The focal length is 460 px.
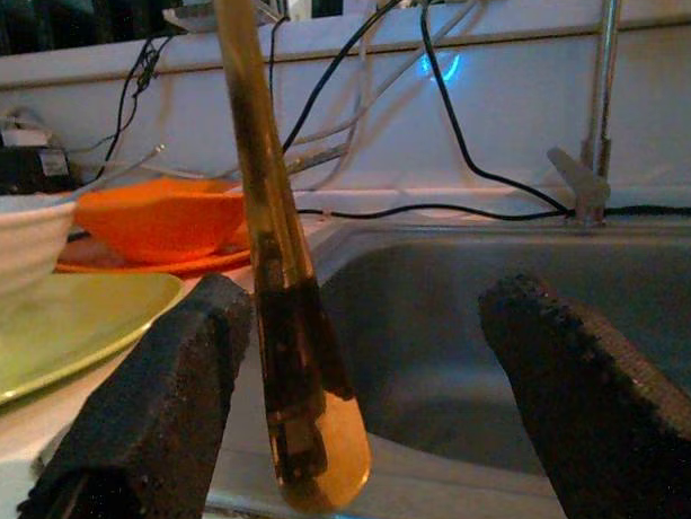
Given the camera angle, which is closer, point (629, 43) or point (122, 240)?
point (122, 240)

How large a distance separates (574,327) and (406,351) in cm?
39.2

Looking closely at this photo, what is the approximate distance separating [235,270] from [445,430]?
9.74 inches

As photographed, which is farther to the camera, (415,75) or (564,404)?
(415,75)

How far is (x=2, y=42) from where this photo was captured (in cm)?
64.9

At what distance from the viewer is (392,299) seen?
441 mm

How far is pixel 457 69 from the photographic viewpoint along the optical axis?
19.30 inches

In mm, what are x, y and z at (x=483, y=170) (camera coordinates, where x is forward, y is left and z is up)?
(512, -155, 100)

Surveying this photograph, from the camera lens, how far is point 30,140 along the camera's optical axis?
0.587m

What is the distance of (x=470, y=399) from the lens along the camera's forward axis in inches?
18.04

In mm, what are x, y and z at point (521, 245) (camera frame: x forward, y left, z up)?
(449, -174, 14)

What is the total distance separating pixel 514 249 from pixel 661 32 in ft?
0.866

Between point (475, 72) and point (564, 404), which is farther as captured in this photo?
point (475, 72)

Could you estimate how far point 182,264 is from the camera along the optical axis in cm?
34.3

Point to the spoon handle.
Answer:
(284, 330)

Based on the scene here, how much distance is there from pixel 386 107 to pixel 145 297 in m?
0.359

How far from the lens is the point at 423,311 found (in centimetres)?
45.6

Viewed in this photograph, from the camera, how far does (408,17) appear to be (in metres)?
0.484
